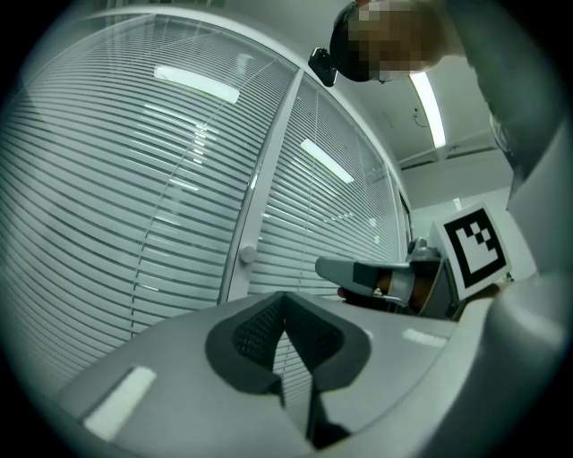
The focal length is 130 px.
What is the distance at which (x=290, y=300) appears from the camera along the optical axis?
92 mm

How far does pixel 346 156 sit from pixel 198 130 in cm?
59.6

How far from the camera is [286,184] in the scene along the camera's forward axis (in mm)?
332

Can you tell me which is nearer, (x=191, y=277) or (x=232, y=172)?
(x=191, y=277)

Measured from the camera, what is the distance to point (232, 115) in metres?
0.281

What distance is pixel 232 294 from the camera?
220 millimetres

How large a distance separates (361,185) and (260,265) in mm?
596

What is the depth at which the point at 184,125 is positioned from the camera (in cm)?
21.2

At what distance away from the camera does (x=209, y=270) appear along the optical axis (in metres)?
0.215

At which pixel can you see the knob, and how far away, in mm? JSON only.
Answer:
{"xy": [249, 254], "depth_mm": 237}

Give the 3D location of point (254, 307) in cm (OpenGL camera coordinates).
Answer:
(-2.0, -5.0, -7.5)

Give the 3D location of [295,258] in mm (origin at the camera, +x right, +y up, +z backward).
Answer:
(22, -76, -315)

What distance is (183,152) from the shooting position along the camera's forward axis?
8.31 inches

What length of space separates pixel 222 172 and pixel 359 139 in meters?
0.907

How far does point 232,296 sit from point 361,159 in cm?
85.6

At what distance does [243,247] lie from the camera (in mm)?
240

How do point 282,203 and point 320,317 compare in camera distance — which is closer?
point 320,317

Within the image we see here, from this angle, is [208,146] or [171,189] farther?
[208,146]
